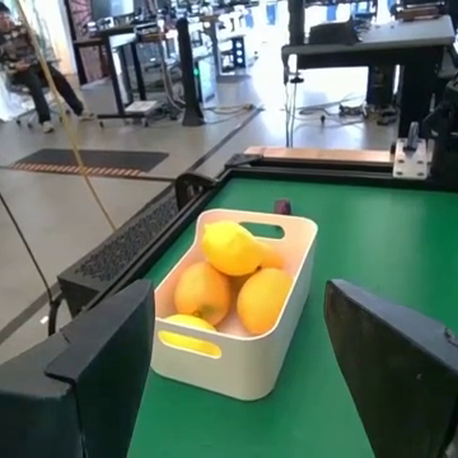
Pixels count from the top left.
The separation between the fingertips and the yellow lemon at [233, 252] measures 298 mm.
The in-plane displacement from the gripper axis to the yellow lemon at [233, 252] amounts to 17 mm right and 102 mm down.
